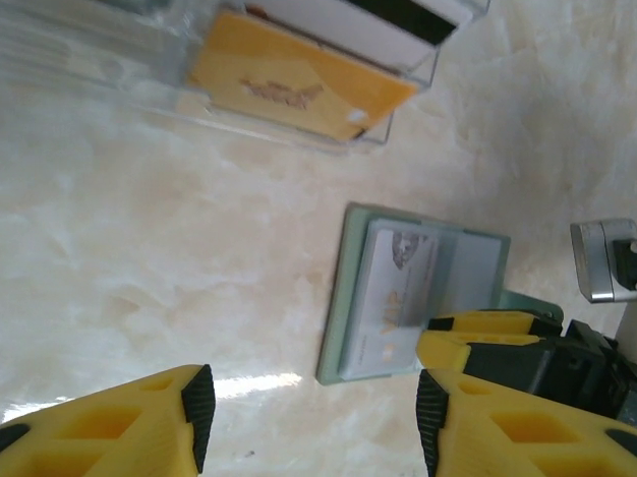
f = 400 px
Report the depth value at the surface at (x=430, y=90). Roughly 0.245 m from the viewpoint.
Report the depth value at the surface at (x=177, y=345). It's 0.184 m away.
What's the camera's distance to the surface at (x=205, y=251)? About 0.184 m.
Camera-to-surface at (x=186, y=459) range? I'd say 0.077 m.
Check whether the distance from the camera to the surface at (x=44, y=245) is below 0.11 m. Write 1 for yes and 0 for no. 0
